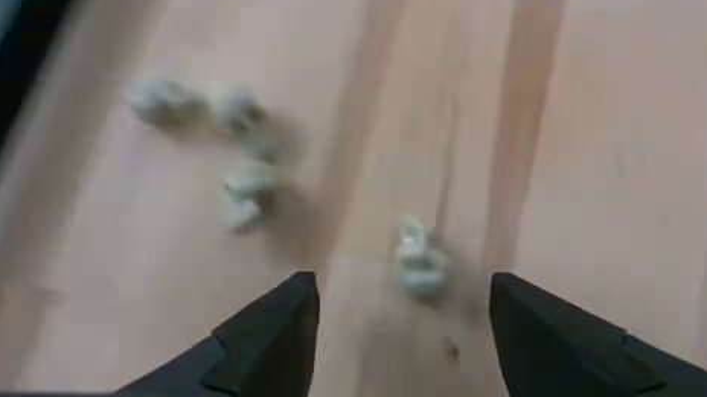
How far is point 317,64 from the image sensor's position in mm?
141

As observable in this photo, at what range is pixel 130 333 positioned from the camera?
121 millimetres

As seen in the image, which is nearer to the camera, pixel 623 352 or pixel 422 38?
pixel 623 352

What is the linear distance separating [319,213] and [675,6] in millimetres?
117

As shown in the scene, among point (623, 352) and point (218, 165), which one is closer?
point (623, 352)

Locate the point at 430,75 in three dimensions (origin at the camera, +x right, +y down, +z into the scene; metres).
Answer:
(0.021, -0.034, 0.138)

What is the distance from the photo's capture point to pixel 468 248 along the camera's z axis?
0.400ft

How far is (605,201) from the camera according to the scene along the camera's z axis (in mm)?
123

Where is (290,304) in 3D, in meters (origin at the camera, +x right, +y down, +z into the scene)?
(-0.011, 0.018, 0.085)

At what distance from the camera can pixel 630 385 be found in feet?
0.198

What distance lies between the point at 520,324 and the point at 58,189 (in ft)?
0.400

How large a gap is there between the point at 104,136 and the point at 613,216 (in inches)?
5.40

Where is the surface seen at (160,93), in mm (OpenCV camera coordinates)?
(-52, -28, 136)

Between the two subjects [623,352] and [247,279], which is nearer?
[623,352]

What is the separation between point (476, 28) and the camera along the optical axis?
5.56 inches

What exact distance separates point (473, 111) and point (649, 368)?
84mm

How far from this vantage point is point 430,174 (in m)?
0.129

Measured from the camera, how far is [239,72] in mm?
142

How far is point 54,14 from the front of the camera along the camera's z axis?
14.7 centimetres

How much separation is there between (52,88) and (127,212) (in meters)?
0.046

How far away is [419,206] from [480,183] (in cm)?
1.7
